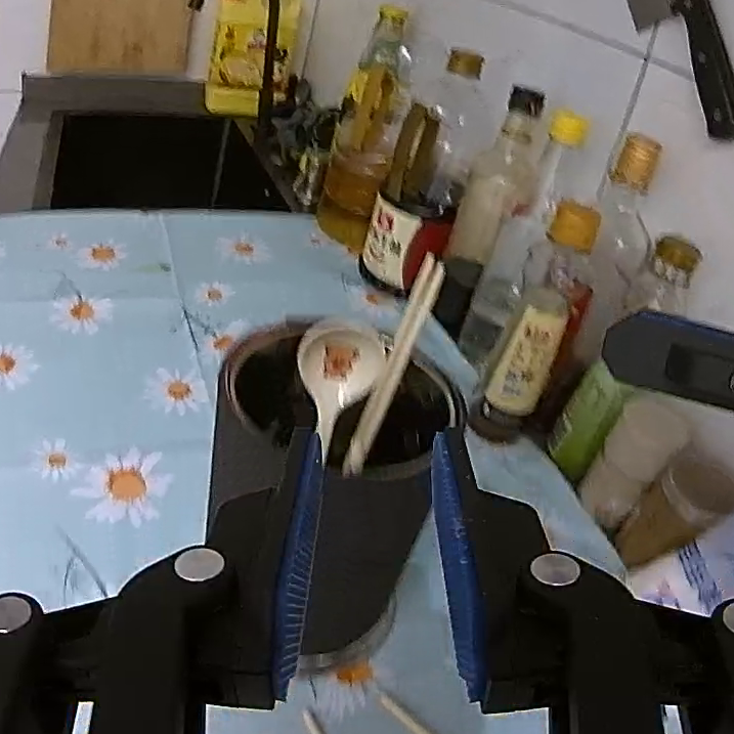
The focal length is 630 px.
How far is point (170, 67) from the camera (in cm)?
104.6
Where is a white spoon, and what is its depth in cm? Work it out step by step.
Location: (340, 357)
Edges: (298, 360), (358, 400)
Size in the image = sqrt((358 - 298)^2 + (400 - 360)^2) = 72 px
Real size: about 3.7 cm
Distance = focal length * real size / size in the image = 630 * 3.7 / 72 = 32.4 cm
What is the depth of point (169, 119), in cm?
102.8
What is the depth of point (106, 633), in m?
0.064
